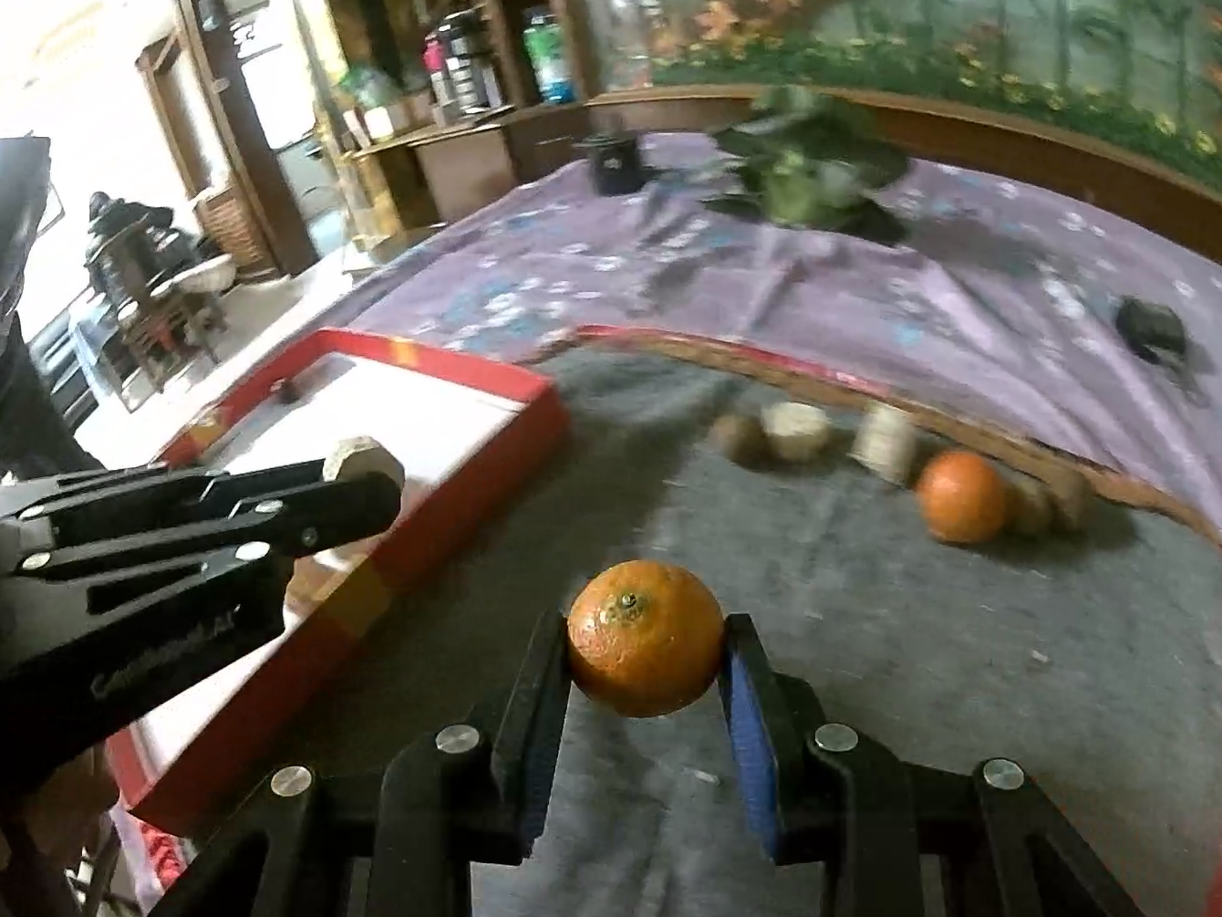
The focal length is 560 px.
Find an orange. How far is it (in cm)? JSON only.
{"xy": [646, 638], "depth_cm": 10.5}
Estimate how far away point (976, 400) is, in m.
0.238
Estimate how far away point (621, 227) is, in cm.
45.4
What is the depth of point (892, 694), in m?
0.159
